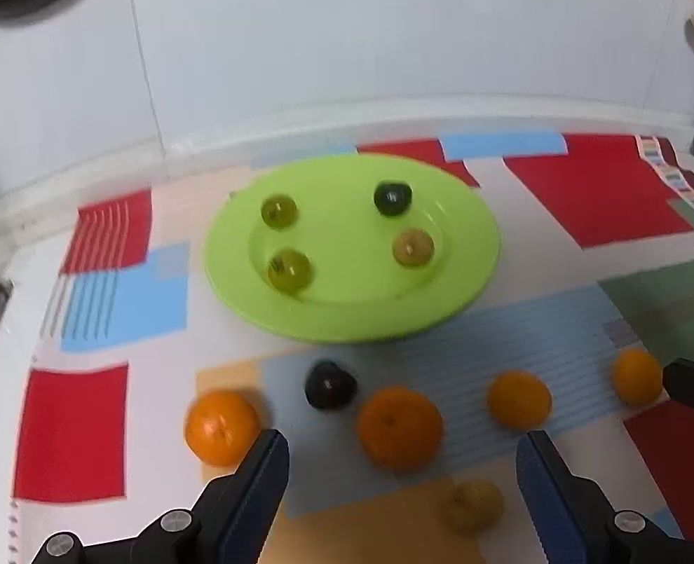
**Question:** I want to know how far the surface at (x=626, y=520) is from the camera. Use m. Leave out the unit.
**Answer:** 0.061

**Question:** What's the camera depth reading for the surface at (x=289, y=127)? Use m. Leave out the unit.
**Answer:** 0.393

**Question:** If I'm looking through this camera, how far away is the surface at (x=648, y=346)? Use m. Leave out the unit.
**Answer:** 0.241

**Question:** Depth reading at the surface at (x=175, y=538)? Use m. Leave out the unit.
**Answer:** 0.068

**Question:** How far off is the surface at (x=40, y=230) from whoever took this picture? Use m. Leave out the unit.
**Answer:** 0.375

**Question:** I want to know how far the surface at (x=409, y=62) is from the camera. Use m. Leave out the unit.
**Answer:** 0.374

